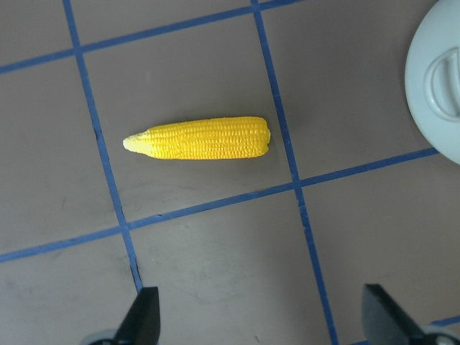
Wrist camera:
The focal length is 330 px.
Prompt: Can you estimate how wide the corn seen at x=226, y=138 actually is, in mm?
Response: 46 millimeters

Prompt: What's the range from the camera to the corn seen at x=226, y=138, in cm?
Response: 39.6 centimeters

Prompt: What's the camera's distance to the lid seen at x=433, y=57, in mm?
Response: 353 millimeters

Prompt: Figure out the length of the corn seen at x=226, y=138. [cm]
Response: 18.2 centimeters

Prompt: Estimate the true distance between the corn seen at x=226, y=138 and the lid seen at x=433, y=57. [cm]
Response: 24.1 centimeters

